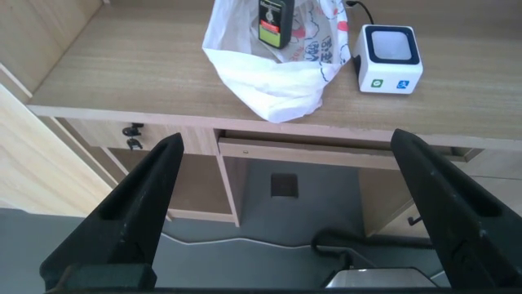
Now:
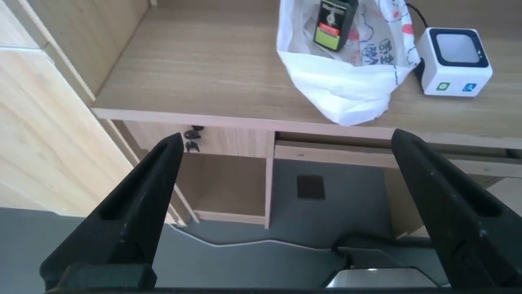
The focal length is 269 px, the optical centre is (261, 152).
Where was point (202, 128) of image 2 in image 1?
[142, 125]
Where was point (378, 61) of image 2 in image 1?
[319, 58]
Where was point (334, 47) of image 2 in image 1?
[277, 45]
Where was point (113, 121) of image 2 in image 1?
[57, 118]
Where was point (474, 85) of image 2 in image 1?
[407, 82]
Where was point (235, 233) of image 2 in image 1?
[206, 232]
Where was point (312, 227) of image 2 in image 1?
[283, 225]
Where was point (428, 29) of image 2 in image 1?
[364, 26]
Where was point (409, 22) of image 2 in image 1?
[344, 19]
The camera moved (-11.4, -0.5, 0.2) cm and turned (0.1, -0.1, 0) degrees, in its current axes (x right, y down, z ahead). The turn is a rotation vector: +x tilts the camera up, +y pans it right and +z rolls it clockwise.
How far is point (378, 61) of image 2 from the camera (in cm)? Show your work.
Match in image 1: (319, 58)
Lens distortion: small
Corrected for the turn = (319, 58) rotated by (-0.1, 0.1, 0) degrees = (319, 58)
Parallax in x = 319 - 378 = -59 px
Pixels from centre = 319 - 261 = 58 px
Depth = (focal length * move right - pixels from centre * move ahead) / parallax = (269 * (-11.4) - 58 * 0.2) / (-59) = (-3066.6 - 11.6) / (-59) = -3078.2 / (-59) = 52.2 cm
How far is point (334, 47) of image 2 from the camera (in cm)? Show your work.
Match in image 1: (277, 45)
Lens distortion: small
Corrected for the turn = (277, 45) rotated by (-0.1, 0.1, 0) degrees = (277, 46)
Parallax in x = 277 - 334 = -57 px
Pixels from centre = 277 - 261 = 16 px
Depth = (focal length * move right - pixels from centre * move ahead) / parallax = (269 * (-11.4) - 16 * 0.2) / (-57) = (-3066.6 - 3.2) / (-57) = -3069.8 / (-57) = 53.9 cm
